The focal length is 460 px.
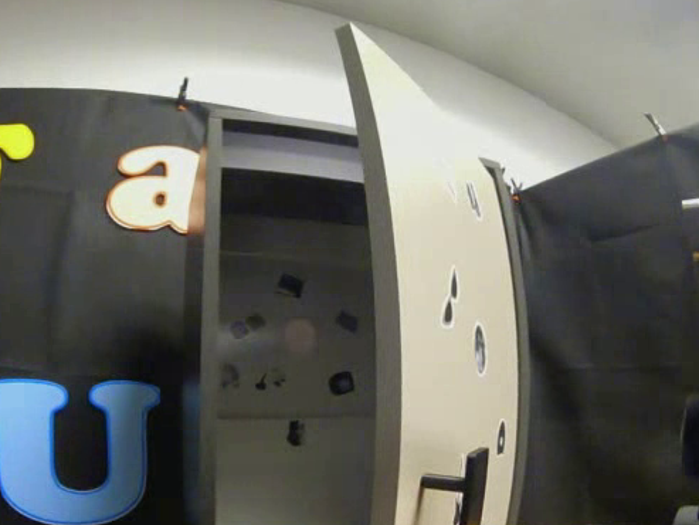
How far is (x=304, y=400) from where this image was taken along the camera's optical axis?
70.3 centimetres

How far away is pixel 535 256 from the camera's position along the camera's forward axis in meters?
1.259

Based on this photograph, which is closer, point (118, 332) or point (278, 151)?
point (278, 151)

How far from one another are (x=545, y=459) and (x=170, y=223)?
3.645 ft

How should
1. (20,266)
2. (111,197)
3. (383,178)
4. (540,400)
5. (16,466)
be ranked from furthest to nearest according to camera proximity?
(540,400), (111,197), (20,266), (16,466), (383,178)

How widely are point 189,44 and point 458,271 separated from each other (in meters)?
1.142

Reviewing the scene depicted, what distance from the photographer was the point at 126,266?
753 millimetres

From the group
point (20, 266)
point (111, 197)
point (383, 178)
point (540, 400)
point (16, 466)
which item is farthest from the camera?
point (540, 400)

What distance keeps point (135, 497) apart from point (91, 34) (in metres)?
1.257

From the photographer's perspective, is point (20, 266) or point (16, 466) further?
point (20, 266)

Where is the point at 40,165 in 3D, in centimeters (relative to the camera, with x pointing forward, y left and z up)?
(72.2, 57.2, 25.1)

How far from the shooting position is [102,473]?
0.596m

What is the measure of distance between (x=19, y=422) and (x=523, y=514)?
3.941 feet

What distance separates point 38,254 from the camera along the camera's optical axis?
0.664m

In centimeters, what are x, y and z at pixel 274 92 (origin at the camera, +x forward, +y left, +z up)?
(114.6, 16.8, 52.6)

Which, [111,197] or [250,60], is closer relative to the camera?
[111,197]

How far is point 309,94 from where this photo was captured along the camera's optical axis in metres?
1.215

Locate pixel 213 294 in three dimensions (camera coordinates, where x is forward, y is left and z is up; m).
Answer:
(0.392, 0.121, -0.031)

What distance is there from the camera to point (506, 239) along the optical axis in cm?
55.5

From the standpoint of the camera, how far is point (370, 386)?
759 mm

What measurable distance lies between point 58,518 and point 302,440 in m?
0.454

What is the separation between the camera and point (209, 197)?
429 mm

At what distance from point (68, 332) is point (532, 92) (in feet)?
7.438
